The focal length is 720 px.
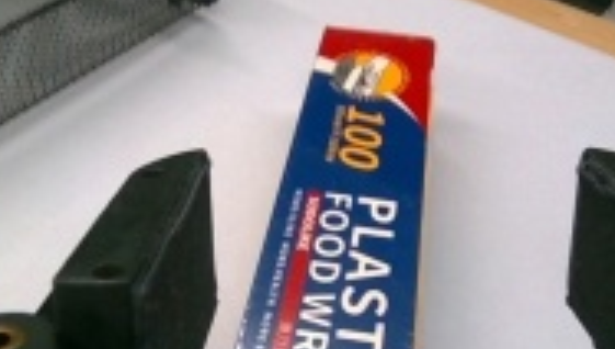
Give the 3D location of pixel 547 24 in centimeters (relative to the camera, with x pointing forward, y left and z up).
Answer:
(47.8, -16.4, 10.2)

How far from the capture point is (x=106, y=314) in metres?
0.070

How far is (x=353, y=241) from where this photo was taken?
0.236 metres

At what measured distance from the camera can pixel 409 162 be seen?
0.266 m

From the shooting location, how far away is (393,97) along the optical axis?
0.295 metres

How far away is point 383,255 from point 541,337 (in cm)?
9.1

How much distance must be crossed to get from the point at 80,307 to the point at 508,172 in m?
0.303

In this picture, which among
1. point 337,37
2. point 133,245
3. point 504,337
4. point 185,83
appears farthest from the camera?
point 185,83

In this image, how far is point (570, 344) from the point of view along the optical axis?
279 millimetres

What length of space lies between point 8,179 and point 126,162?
5.2 cm

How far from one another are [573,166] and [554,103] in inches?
2.03

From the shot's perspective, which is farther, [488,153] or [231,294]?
[488,153]

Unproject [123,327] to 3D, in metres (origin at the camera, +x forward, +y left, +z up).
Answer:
(0.070, 0.018, -0.015)

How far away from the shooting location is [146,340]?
0.237ft

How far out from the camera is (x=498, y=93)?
393mm

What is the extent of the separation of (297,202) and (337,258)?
28 mm

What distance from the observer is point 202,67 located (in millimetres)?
397

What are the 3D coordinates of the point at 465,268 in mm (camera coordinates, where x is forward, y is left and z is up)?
(304, -67, -40)

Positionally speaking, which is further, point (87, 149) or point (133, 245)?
point (87, 149)

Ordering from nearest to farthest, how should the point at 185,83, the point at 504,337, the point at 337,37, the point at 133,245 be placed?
the point at 133,245, the point at 504,337, the point at 337,37, the point at 185,83

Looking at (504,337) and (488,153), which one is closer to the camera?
(504,337)

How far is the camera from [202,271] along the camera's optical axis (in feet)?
0.306

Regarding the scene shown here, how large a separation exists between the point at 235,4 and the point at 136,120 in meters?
0.123
